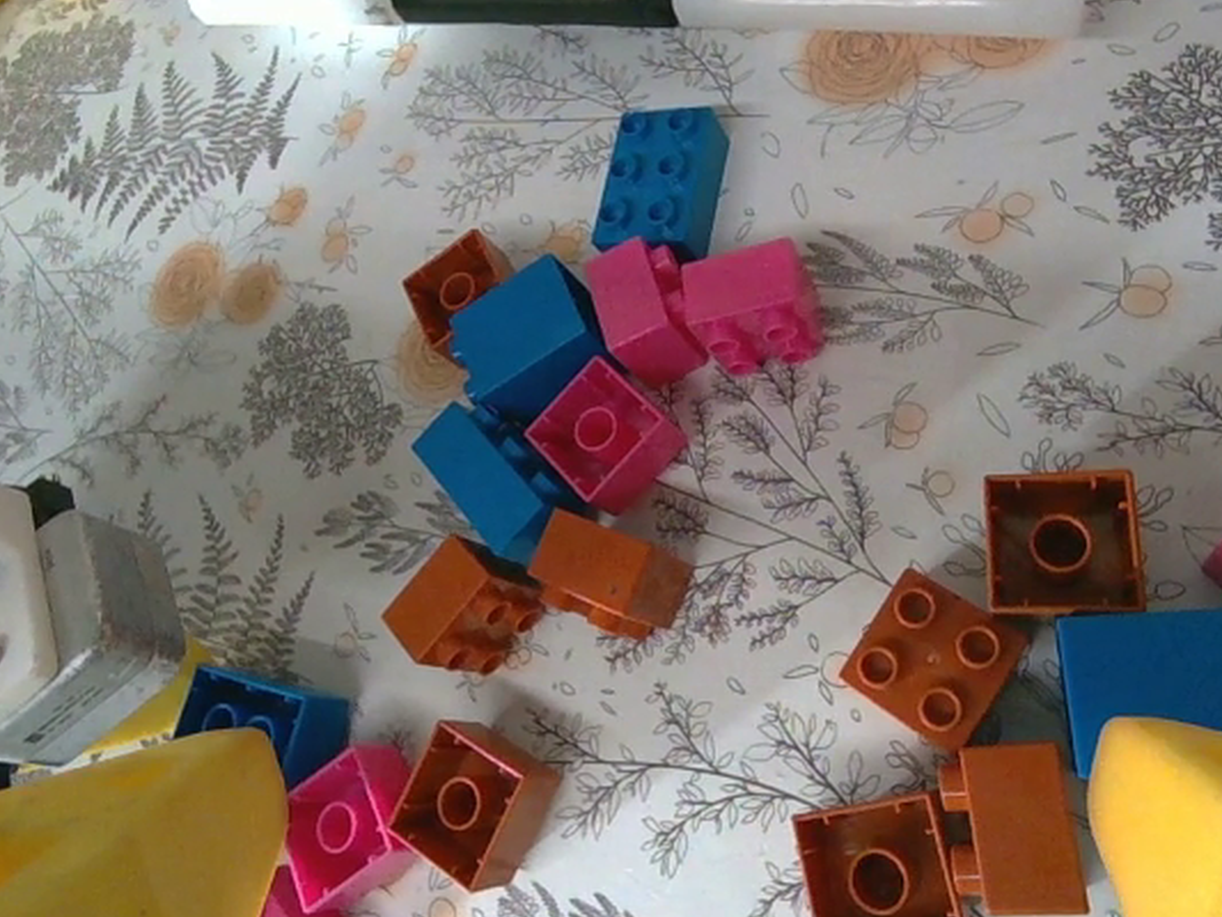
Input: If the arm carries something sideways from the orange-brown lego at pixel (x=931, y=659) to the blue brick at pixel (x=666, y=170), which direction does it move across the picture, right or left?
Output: Left
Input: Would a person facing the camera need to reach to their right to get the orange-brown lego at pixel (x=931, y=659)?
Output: No
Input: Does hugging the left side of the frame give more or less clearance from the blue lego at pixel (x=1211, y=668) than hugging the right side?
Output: More
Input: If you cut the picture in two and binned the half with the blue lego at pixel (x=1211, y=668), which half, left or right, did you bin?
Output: Right
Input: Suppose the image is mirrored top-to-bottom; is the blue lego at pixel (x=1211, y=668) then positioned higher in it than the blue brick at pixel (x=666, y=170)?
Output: Yes
